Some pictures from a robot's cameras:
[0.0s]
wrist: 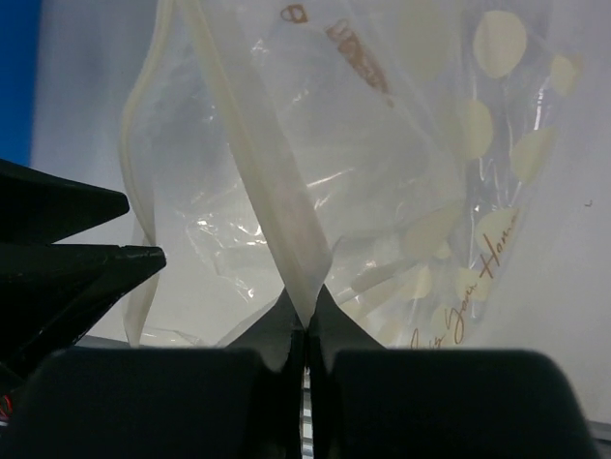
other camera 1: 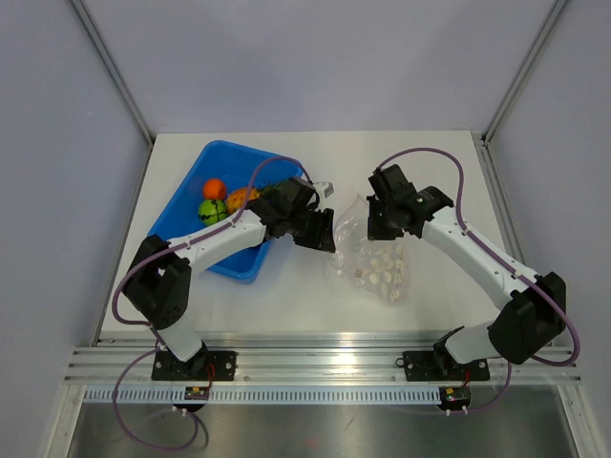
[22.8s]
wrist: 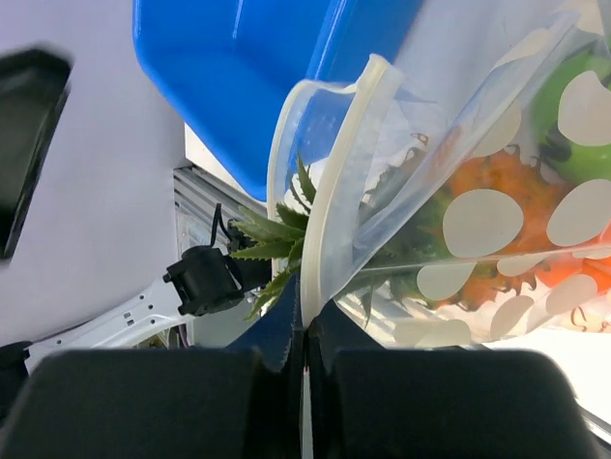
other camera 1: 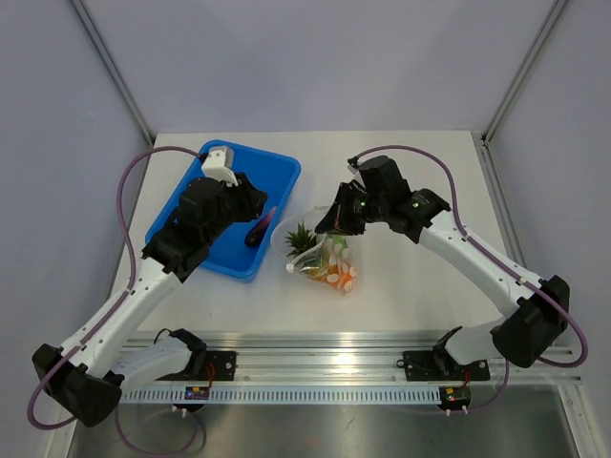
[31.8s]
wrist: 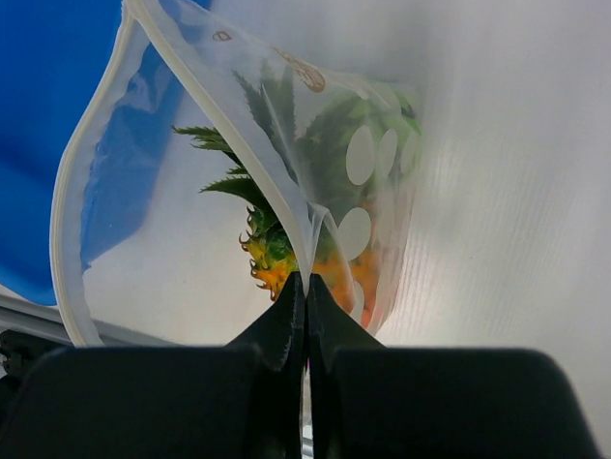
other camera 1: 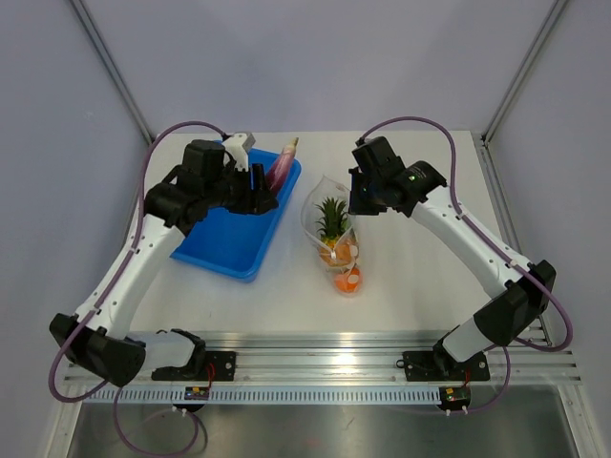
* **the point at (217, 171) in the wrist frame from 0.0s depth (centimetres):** 30.6
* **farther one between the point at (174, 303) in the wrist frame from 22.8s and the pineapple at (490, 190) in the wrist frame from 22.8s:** point at (174, 303) in the wrist frame from 22.8s
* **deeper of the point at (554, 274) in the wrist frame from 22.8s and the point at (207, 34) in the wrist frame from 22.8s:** point at (207, 34) in the wrist frame from 22.8s
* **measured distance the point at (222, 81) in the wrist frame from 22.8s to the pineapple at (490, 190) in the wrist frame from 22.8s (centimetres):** 35.7
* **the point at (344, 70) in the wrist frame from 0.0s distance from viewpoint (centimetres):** 25.9
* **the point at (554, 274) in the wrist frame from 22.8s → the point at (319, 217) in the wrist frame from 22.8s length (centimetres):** 19.3
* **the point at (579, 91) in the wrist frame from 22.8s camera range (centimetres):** 23.6
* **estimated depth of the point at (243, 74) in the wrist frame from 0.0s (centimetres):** 27.3
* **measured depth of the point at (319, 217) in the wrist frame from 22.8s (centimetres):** 12.3
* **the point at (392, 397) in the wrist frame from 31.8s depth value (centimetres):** 3.1
